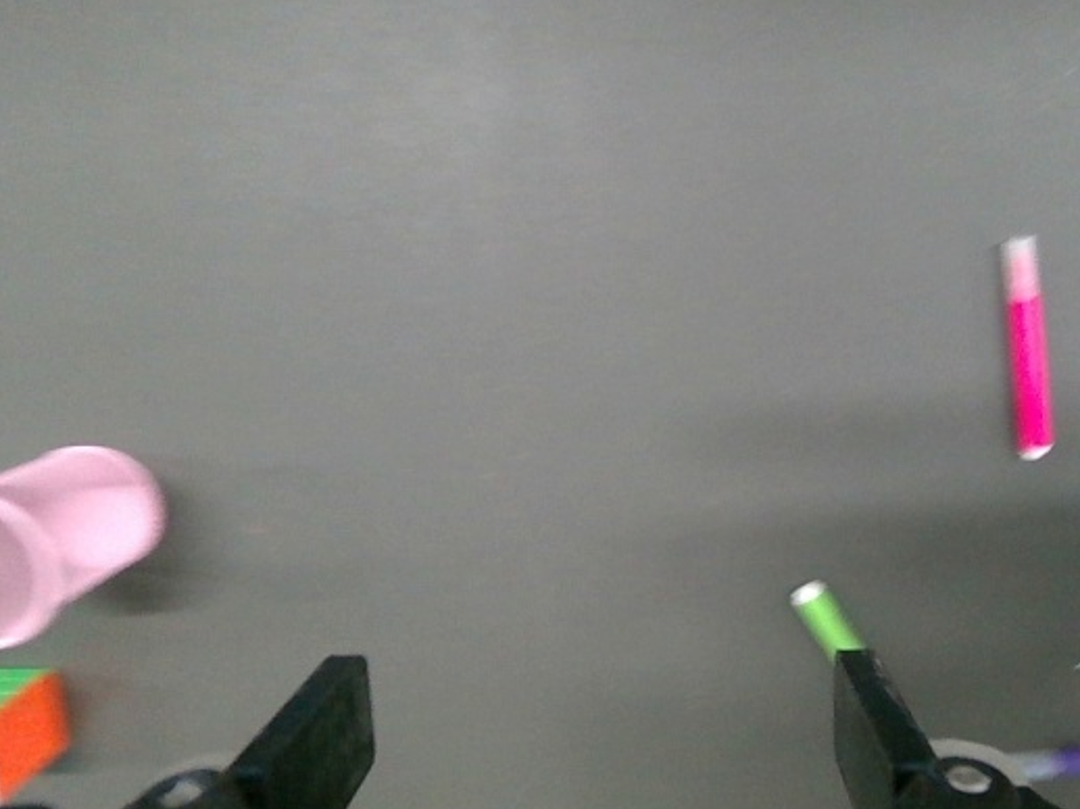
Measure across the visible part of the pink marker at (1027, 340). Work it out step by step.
Physical size ≈ 13.2 cm
Endpoints: (1020, 239), (1036, 457)
Apparent size = √((1036 - 1020)² + (457 - 239)²) = 219 px
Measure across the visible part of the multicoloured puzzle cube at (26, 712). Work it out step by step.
Physical size ≈ 6.9 cm
Endpoints: (26, 670), (26, 780)
Apparent size = 780 - 670 = 110 px
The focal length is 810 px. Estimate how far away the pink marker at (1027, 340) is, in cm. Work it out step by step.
Depth = focal length × physical size / apparent size = 810 × 13.2 / 219 = 48.8 cm
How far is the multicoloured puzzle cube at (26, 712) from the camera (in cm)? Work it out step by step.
Depth = focal length × physical size / apparent size = 810 × 6.9 / 110 = 50.8 cm
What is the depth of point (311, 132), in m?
0.463
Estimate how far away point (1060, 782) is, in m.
0.545
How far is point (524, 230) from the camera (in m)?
0.474
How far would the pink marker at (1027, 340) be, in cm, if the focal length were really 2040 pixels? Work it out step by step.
Depth = focal length × physical size / apparent size = 2040 × 13.2 / 219 = 123.0 cm
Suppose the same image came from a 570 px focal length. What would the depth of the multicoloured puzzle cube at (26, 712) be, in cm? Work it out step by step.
Depth = focal length × physical size / apparent size = 570 × 6.9 / 110 = 35.8 cm
